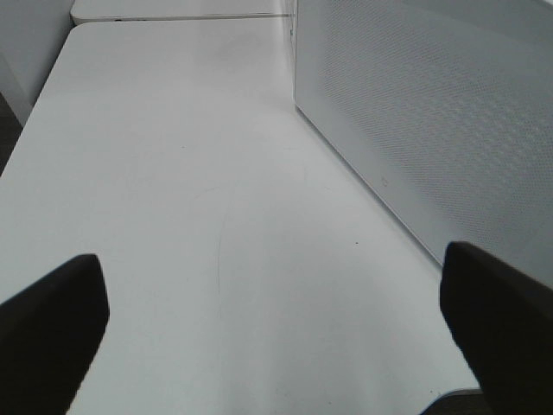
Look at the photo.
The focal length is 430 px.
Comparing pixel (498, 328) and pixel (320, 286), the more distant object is pixel (320, 286).
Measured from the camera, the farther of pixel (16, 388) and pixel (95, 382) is pixel (95, 382).
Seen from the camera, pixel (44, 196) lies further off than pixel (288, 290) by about 7.5 centimeters.
